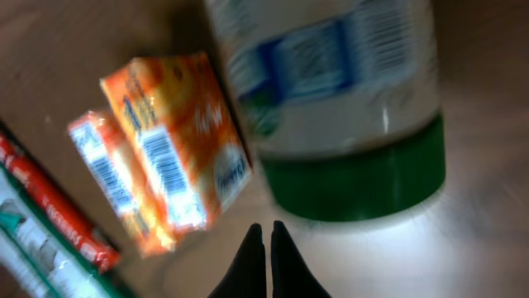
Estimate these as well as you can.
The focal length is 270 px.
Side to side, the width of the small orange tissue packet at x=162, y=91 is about 5.0 cm.
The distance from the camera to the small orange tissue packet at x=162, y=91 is 10.5 cm.
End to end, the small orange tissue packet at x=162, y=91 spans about 7.1 cm.
